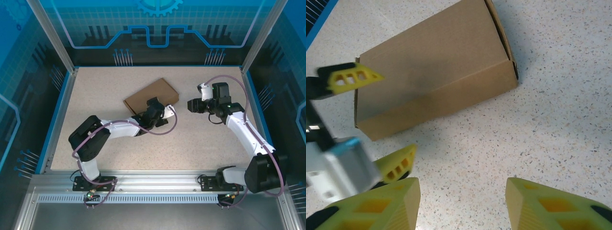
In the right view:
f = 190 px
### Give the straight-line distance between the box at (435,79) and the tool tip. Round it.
Roughly 21 cm.

